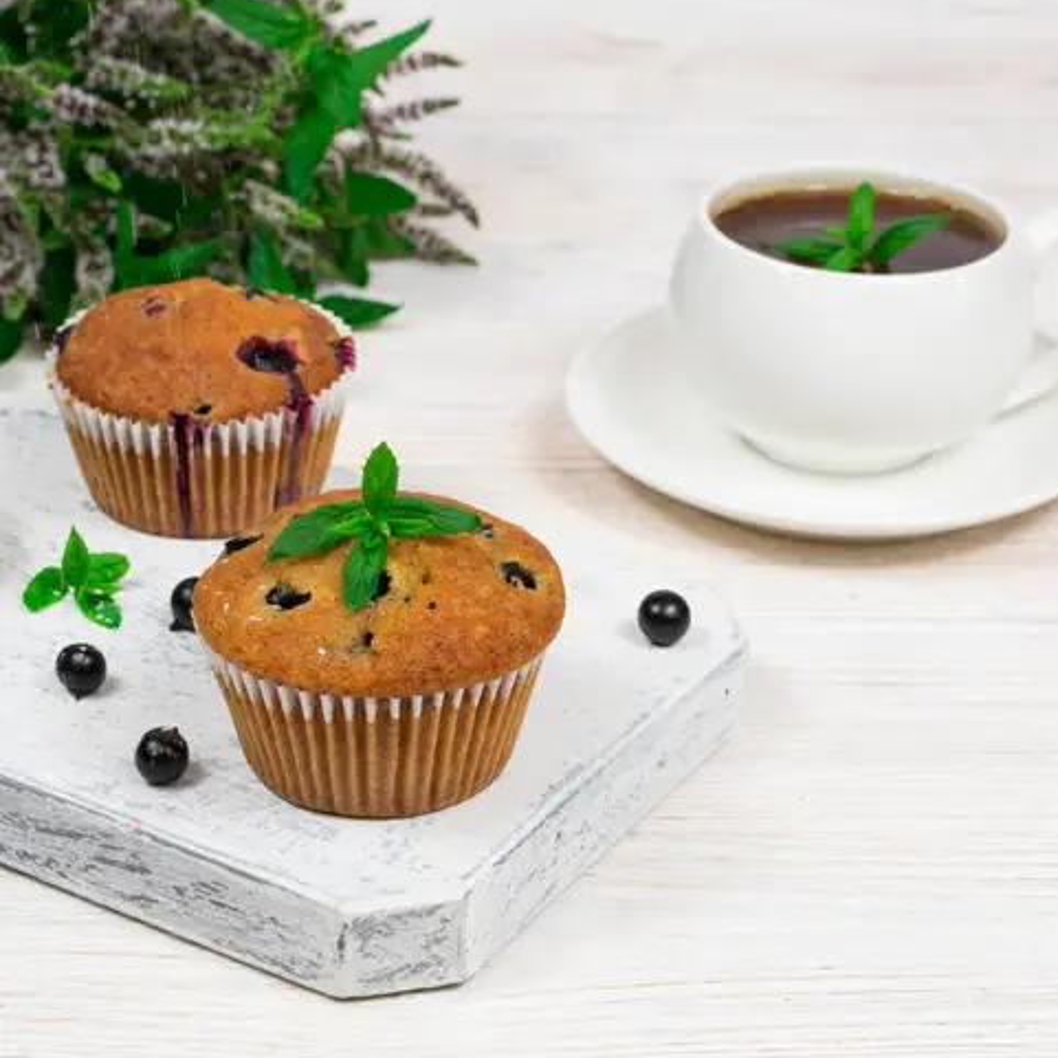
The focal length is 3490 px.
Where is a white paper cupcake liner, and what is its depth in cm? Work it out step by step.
Location: (375, 742)
Endpoints: (238, 737), (515, 742)
Span in the image = √((515 - 238)² + (742 - 737)²) = 277 px
True span ≈ 5.9 cm
Depth = focal length × true span / span in the image = 3490 × 5.9 / 277 = 74.3 cm
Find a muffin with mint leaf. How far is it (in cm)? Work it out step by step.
Location: (379, 647)
Endpoints: (225, 696), (559, 590)
Span in the image = √((559 - 225)² + (696 - 590)²) = 350 px
True span ≈ 7.5 cm
Depth = focal length × true span / span in the image = 3490 × 7.5 / 350 = 74.8 cm
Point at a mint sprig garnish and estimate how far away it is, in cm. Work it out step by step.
Location: (370, 526)
Endpoints: (271, 559), (467, 509)
Span in the image = √((467 - 271)² + (559 - 509)²) = 202 px
True span ≈ 4.4 cm
Depth = focal length × true span / span in the image = 3490 × 4.4 / 202 = 76.0 cm
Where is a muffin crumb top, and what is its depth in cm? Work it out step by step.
Location: (405, 619)
Endpoints: (199, 619), (564, 601)
Span in the image = √((564 - 199)² + (619 - 601)²) = 365 px
True span ≈ 7.8 cm
Depth = focal length × true span / span in the image = 3490 × 7.8 / 365 = 74.6 cm
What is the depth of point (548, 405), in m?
0.99
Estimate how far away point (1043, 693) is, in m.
0.84
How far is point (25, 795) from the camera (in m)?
0.75
